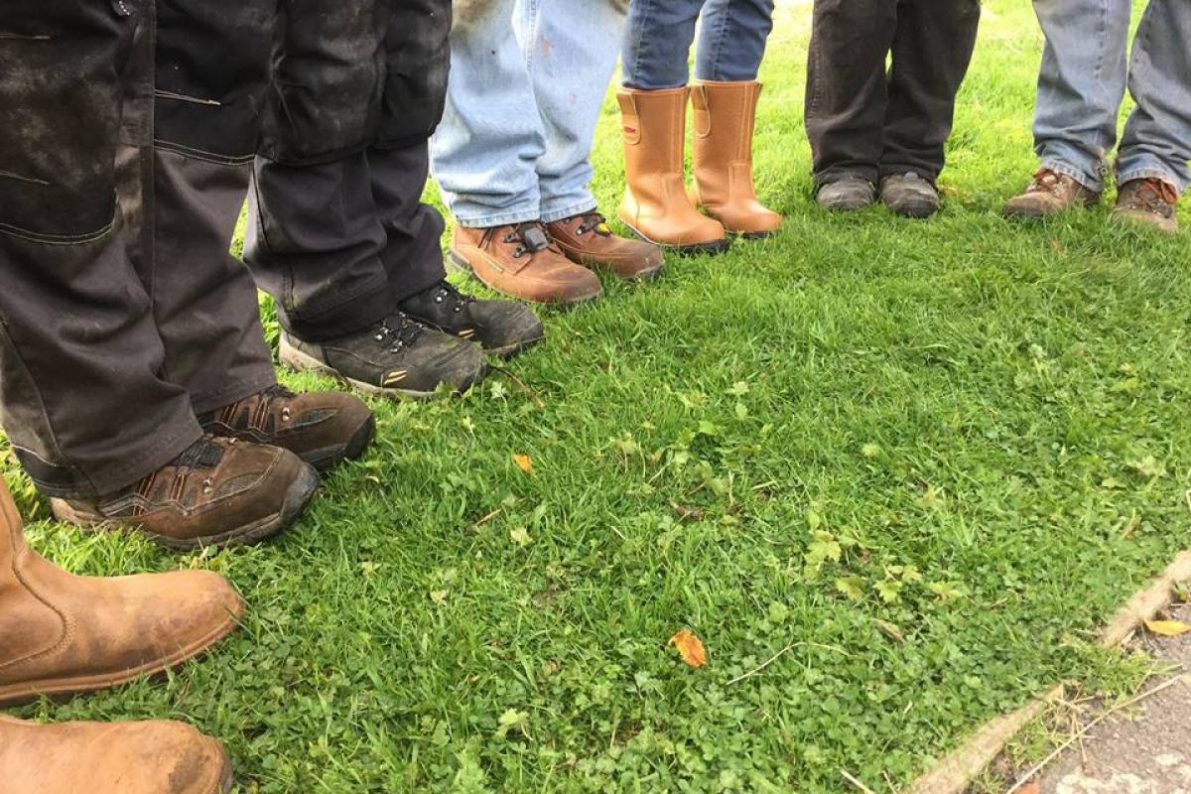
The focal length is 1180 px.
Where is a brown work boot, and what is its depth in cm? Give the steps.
Location: (204, 495)
Endpoints: (58, 517), (317, 478)
Size in the image = √((317 - 58)² + (517 - 478)²) = 262 px
Actual size ≈ 28.0 cm
Depth = focal length × actual size / size in the image = 1180 × 28.0 / 262 = 126.1 cm
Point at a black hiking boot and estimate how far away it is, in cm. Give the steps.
Location: (392, 359)
Endpoints: (280, 352), (487, 364)
Size in the image = √((487 - 280)² + (364 - 352)²) = 207 px
Actual size ≈ 27.1 cm
Depth = focal length × actual size / size in the image = 1180 × 27.1 / 207 = 154.5 cm
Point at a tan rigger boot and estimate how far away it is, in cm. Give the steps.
Location: (661, 174)
Endpoints: (639, 90), (681, 252)
Size in the image = √((681 - 639)² + (252 - 90)²) = 167 px
Actual size ≈ 28.0 cm
Depth = focal length × actual size / size in the image = 1180 × 28.0 / 167 = 197.8 cm
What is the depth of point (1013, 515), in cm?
129.3
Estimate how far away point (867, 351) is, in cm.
159.6
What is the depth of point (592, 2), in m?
1.780
